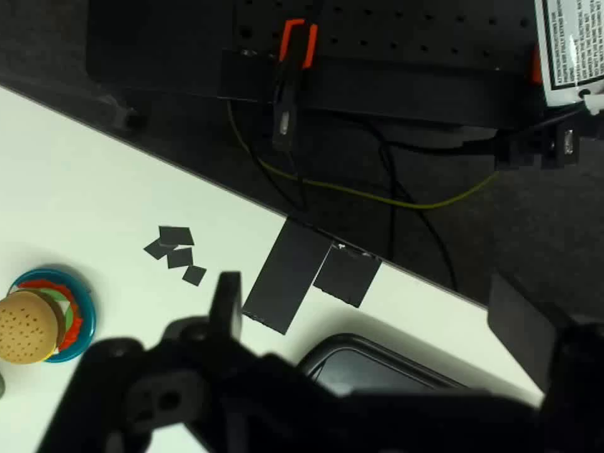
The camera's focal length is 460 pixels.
The spot at pixel (460, 398) appears at a camera distance of 4in.
Weighing the spot at pixel (272, 125) against the spot at pixel (68, 433) for camera distance, the nearer is the spot at pixel (68, 433).
Weighing the spot at pixel (240, 126) against the spot at pixel (45, 294) for camera distance, the nearer is the spot at pixel (45, 294).
By my estimate, the spot at pixel (141, 190) is 18in from the camera.
